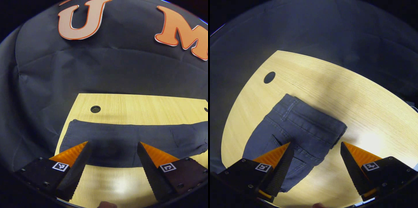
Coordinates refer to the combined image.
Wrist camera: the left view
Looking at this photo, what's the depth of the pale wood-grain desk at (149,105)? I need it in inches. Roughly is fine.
19 inches

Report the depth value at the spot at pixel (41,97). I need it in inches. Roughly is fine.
22 inches

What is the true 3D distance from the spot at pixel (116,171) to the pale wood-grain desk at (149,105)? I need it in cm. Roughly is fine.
41 centimetres

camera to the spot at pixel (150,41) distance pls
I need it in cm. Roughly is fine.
28 centimetres

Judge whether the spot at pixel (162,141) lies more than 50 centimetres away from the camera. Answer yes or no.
no

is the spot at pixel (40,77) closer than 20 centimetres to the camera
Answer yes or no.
no

